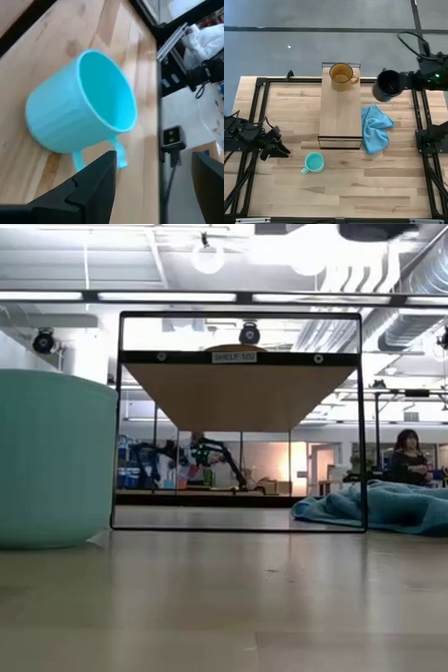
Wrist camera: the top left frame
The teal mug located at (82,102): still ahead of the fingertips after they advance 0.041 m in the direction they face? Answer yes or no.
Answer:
Yes
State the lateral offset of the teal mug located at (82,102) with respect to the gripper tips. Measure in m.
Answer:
0.056 m left
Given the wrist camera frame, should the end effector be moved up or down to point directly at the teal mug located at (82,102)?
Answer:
Up
